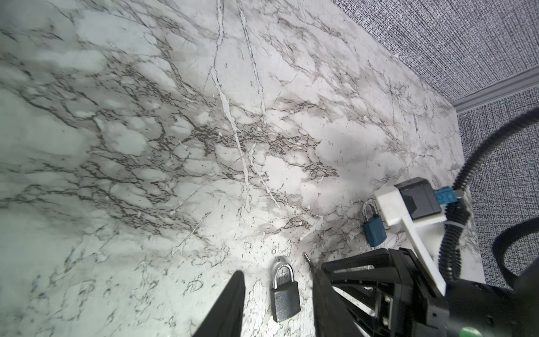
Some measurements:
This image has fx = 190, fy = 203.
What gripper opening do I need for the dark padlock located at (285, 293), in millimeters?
31 mm
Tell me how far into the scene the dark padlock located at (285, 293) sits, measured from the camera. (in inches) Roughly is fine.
8 in
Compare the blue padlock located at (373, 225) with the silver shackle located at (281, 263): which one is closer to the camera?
the silver shackle
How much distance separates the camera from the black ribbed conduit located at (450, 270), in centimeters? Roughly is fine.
17 cm
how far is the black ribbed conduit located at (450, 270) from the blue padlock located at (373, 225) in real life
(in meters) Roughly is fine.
0.12 m
